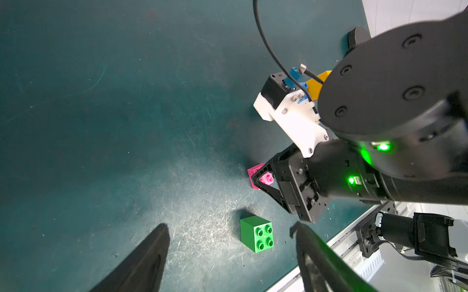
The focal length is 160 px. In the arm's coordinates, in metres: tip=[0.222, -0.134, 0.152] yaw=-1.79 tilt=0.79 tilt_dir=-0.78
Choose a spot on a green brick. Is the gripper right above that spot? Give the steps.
Green brick: pixel (256, 227)
Spot straight below the gripper: (182, 200)
Gap right in the picture: about 0.092 m
Gap up in the picture: about -0.035 m
Picture right, in the arm's axes = (cos(yaw), sin(yaw)) = (cos(-1.79), sin(-1.79)) = (-0.217, -0.976)
Picture up, in the arm's axes = (-sin(yaw), cos(yaw)) = (0.976, -0.217)
Move = gap right * picture right + gap up * picture up = 0.092 * (-0.217, -0.976) + (-0.035) * (0.976, -0.217) = (-0.054, -0.082) m
New position = tip + move = (0.222, -0.134) + (-0.054, -0.082) = (0.168, -0.216) m
Distance to move = sqrt((-0.054)^2 + (-0.082)^2) = 0.098 m
Lined up (within 0.02 m)? 0.098 >= 0.02, so no
